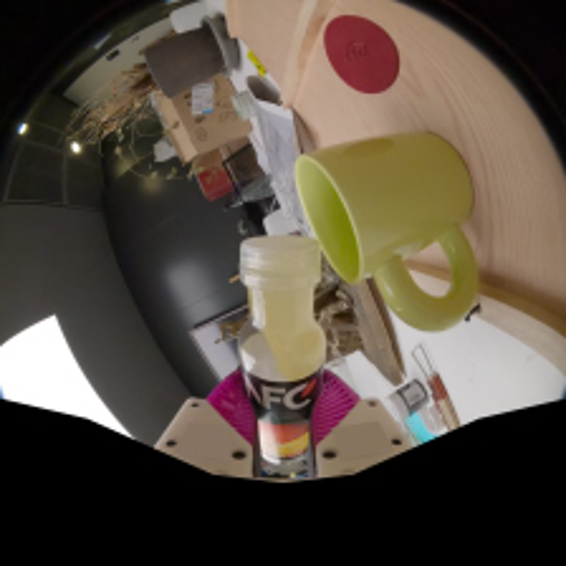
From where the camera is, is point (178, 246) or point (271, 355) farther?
point (178, 246)

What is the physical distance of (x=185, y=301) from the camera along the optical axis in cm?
239.3

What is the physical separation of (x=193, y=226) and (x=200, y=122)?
1863 millimetres

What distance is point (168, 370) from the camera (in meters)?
2.375

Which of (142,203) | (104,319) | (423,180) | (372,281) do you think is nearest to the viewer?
(423,180)

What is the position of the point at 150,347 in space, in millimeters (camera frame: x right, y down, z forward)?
(-1649, 808, 2264)

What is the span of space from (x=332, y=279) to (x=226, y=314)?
7.197ft

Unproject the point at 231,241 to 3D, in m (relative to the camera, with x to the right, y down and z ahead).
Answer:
(-0.579, -0.440, 2.332)

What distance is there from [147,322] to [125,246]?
1015mm

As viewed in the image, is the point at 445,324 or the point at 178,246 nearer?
the point at 445,324

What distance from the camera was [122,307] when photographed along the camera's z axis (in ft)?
6.798

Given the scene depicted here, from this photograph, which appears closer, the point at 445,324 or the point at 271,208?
the point at 445,324

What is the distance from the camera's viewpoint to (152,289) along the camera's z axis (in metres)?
2.338

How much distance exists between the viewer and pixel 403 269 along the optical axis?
3.72 inches

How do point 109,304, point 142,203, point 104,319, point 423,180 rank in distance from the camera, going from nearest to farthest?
point 423,180 < point 104,319 < point 109,304 < point 142,203

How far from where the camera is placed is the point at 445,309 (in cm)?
8.7

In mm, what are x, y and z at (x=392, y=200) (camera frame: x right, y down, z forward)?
(45, -34, 80)

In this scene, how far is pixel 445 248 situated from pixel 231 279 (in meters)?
2.331

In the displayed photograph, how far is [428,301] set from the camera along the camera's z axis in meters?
0.089

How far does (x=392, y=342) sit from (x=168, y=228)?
2.555 metres

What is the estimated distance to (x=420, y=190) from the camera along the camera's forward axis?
80 mm

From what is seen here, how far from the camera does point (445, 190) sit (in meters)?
0.082

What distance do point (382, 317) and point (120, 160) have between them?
136.28 inches
